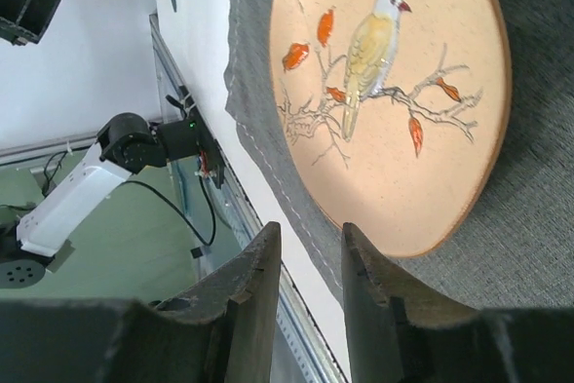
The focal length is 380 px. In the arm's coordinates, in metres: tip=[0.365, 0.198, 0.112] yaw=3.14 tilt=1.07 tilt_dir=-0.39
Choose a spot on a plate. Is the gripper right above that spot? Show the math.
Plate: pixel (391, 59)
Going straight down, the gripper lands at: (452, 175)
Gap right in the picture: about -0.059 m
Gap up in the picture: about 0.042 m
Picture right, in the arm's axes = (cos(yaw), sin(yaw)) = (cos(3.14), sin(3.14)) = (-1.000, 0.002)
Picture up, in the arm's axes = (-sin(yaw), cos(yaw)) = (-0.002, -1.000)
Move = gap right * picture right + gap up * picture up = -0.059 * (-1.000, 0.002) + 0.042 * (-0.002, -1.000) = (0.059, -0.042) m
New position = tip + move = (0.365, 0.198) + (0.059, -0.042) = (0.424, 0.156) m
Distance to move = sqrt(0.059^2 + (-0.042)^2) = 0.072 m
Lined up (within 0.02 m)? 0.072 >= 0.02, so no
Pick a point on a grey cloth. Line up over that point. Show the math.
Grey cloth: pixel (540, 240)
Going straight down, the gripper lands at: (452, 175)
Gap right in the picture: about 0.042 m
Gap up in the picture: about -0.019 m
Picture right, in the arm's axes = (cos(yaw), sin(yaw)) = (cos(3.14), sin(3.14)) = (-1.000, 0.002)
Picture up, in the arm's axes = (-sin(yaw), cos(yaw)) = (-0.002, -1.000)
Move = gap right * picture right + gap up * picture up = 0.042 * (-1.000, 0.002) + (-0.019) * (-0.002, -1.000) = (-0.042, 0.019) m
New position = tip + move = (0.365, 0.198) + (-0.042, 0.019) = (0.323, 0.217) m
Distance to move = sqrt((-0.042)^2 + 0.019^2) = 0.046 m
Already lined up (within 0.02 m)? 0.046 >= 0.02, so no
